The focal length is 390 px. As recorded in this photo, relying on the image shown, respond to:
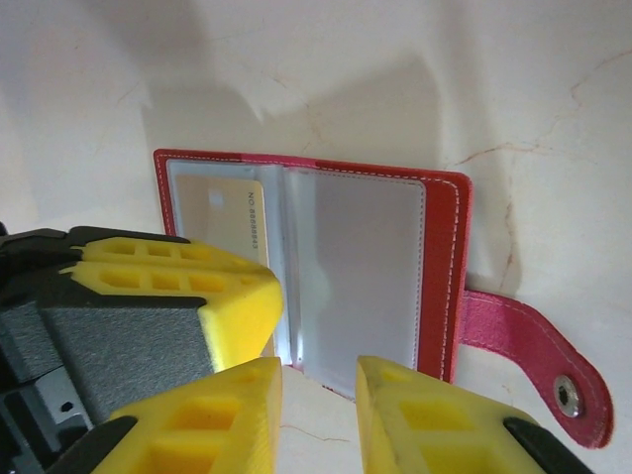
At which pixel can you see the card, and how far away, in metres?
(232, 212), 0.170 metres

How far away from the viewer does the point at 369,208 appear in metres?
0.14

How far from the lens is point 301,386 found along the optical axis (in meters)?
0.20

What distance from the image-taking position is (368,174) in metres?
0.14

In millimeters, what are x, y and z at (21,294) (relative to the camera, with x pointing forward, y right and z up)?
(95, -73, -14)

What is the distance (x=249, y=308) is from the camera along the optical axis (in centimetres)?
11.8

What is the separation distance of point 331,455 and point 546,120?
0.18 metres

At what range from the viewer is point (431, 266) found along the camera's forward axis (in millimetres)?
131

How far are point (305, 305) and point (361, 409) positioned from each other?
0.292 ft

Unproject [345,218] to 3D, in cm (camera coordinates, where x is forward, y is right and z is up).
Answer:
(14.9, 1.1, 0.7)

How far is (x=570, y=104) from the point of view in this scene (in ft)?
0.33

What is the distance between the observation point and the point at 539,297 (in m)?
0.12

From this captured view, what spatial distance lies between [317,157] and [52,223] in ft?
0.88

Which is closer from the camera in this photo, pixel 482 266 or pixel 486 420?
pixel 486 420

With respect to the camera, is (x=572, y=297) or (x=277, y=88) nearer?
(x=572, y=297)

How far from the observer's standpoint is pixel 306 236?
0.16m

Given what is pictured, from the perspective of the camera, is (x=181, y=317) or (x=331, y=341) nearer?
(x=181, y=317)

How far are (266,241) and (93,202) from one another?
0.535 ft
